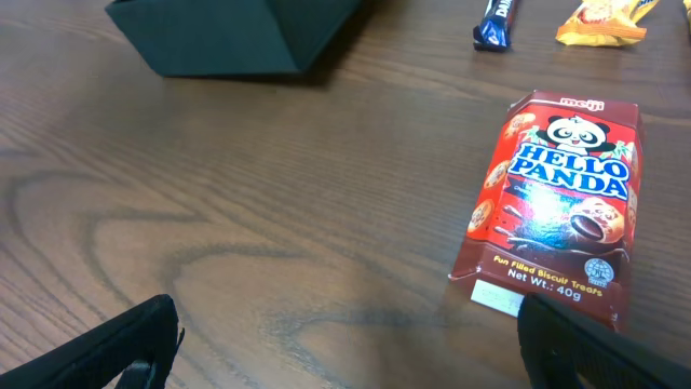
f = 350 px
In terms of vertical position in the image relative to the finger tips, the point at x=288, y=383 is further down.
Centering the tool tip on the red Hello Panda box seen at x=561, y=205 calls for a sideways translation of 11.1 centimeters right.
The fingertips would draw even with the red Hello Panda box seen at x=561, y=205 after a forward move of 8.6 centimeters.
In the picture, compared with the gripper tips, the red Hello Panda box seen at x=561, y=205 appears higher.
